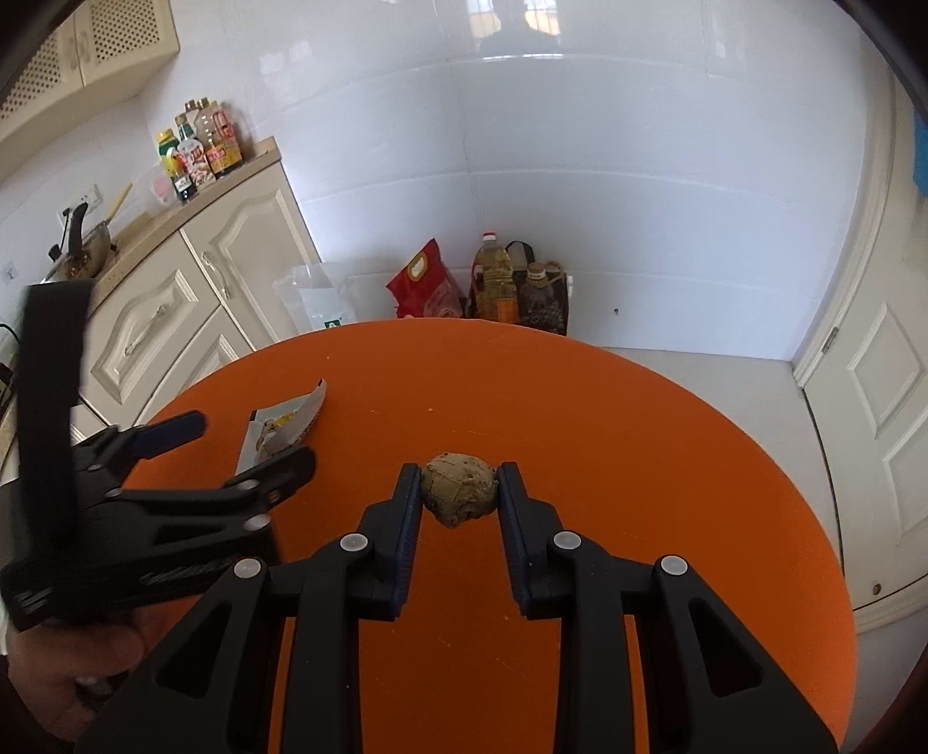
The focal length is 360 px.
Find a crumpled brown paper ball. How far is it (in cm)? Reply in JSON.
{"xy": [460, 489], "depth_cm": 10.9}
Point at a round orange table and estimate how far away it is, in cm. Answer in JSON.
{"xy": [637, 464], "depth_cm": 14.5}
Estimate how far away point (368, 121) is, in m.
0.71
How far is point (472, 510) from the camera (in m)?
0.11
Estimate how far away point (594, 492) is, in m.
0.14
